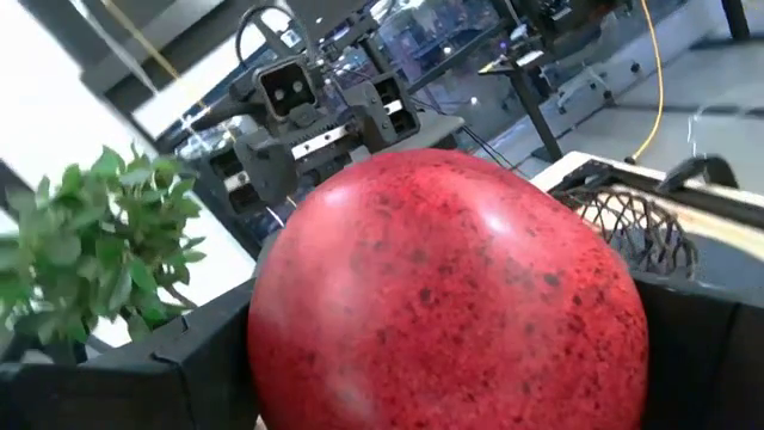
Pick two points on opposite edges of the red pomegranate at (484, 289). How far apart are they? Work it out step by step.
Physical size ≈ 7.2 cm
Edge pixels: (254, 289), (636, 289)
Size in the image = 636 − 254 = 382 px
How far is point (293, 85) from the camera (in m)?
0.349
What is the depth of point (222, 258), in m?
3.458
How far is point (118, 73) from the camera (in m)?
2.973
